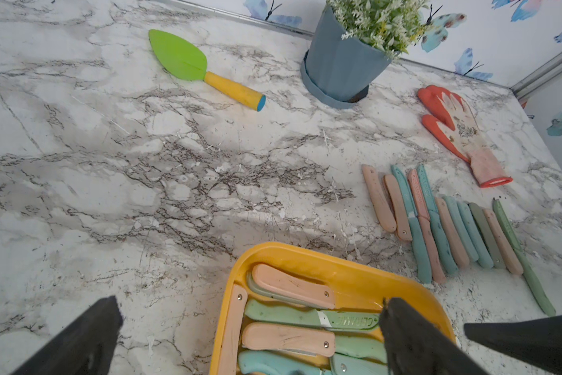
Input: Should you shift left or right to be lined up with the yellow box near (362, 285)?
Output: right
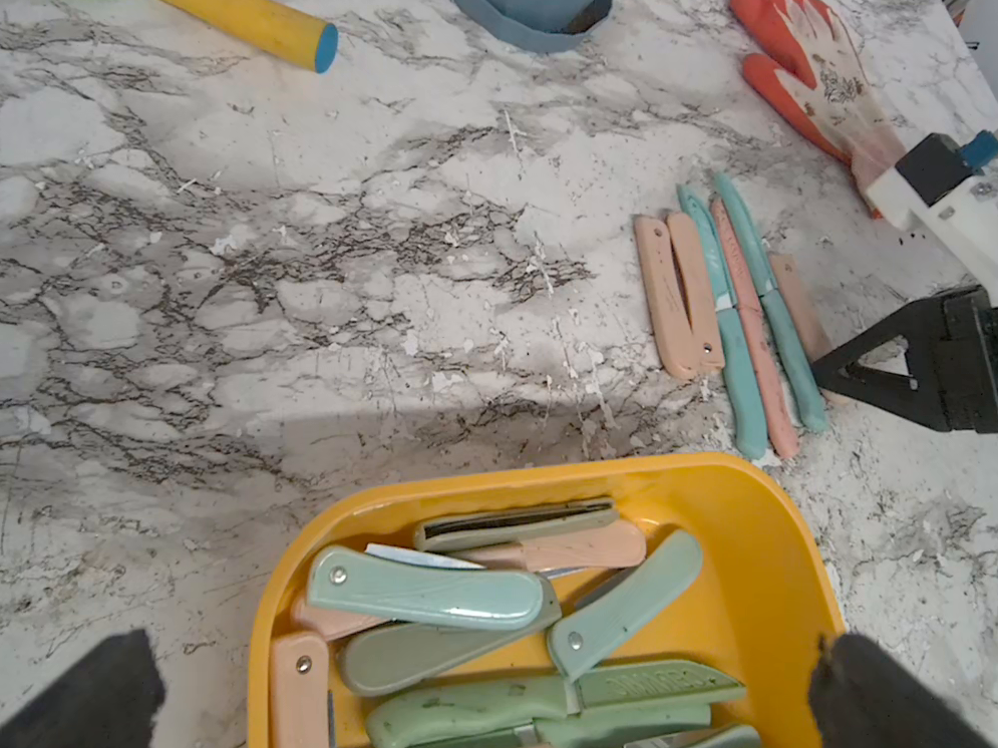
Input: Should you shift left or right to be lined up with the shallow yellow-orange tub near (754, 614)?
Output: right
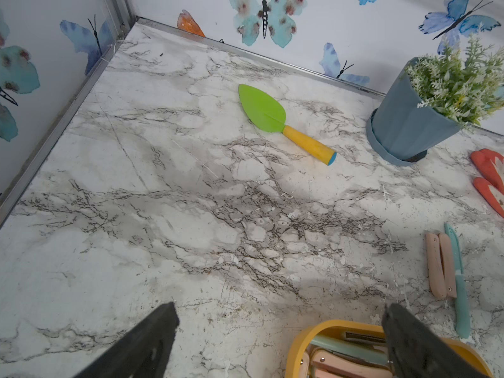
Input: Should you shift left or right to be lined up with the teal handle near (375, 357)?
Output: right
